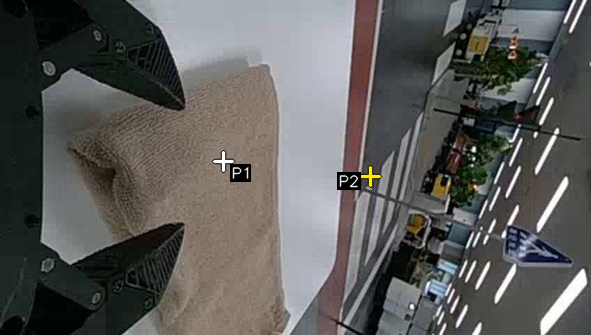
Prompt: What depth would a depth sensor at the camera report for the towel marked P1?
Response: Roughly 0.28 meters

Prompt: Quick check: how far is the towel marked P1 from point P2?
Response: Roughly 4.03 meters

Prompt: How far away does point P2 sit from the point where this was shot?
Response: Roughly 4.16 meters

